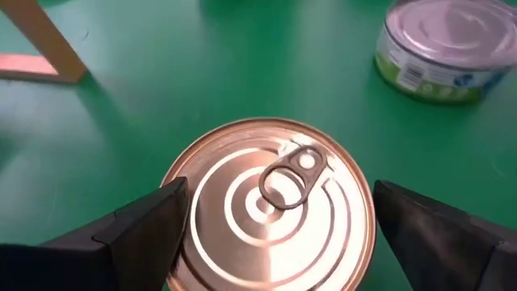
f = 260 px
The lateral offset of the gold tin at pixel x=271, y=203 from the gripper fingertips is 0.6 cm left.
